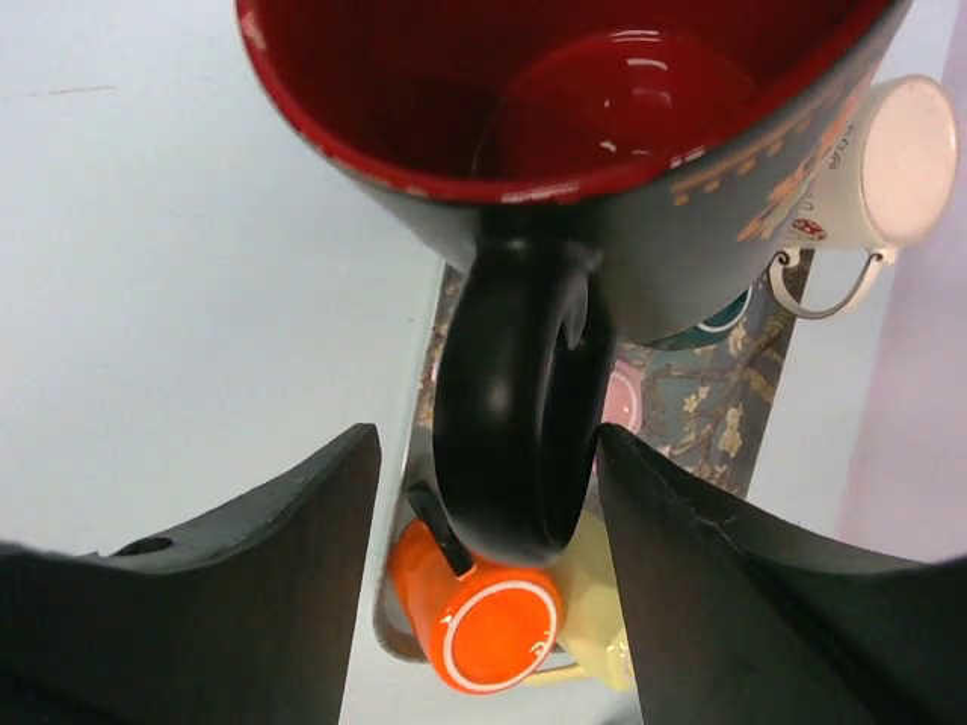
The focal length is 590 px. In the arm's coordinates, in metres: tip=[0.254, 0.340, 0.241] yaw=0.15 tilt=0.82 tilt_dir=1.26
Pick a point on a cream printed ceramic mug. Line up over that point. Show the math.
Cream printed ceramic mug: at (878, 197)
Going straight down, the gripper lands at: (485, 433)
Error right in the picture ≈ 0.306 m
Error up in the picture ≈ 0.079 m
Picture right, in the arm's axes = (cos(yaw), sin(yaw)) = (cos(0.15), sin(0.15)) = (0.989, 0.149)
Picture up, in the arm's axes = (-sin(yaw), cos(yaw)) = (-0.149, 0.989)
Move = error right × picture right + error up × picture up = 0.306 × (0.989, 0.149) + 0.079 × (-0.149, 0.989) = (0.291, 0.124) m
Target = tip + move = (0.254, 0.340) + (0.291, 0.124) = (0.545, 0.464) m
Length of the move = √(0.291² + 0.124²) = 0.316 m
Already lined up (within 0.02 m)? 0.316 ≥ 0.02, so no
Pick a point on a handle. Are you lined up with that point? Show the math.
Handle: at (529, 351)
Going straight down, the gripper lands at: (485, 433)
Error right in the picture ≈ -0.021 m (measured in the arm's xy plane; from this camera angle, the point appears right of the landing spot)
Error up in the picture ≈ 0.030 m
Picture right, in the arm's axes = (cos(yaw), sin(yaw)) = (cos(0.15), sin(0.15)) = (0.989, 0.149)
Picture up, in the arm's axes = (-sin(yaw), cos(yaw)) = (-0.149, 0.989)
Move = error right × picture right + error up × picture up = -0.021 × (0.989, 0.149) + 0.030 × (-0.149, 0.989) = (-0.025, 0.027) m
Target = tip + move = (0.254, 0.340) + (-0.025, 0.027) = (0.229, 0.367) m
Length of the move = √((-0.025)² + 0.027²) = 0.037 m
Lined up (within 0.02 m)? 0.037 ≥ 0.02, so no
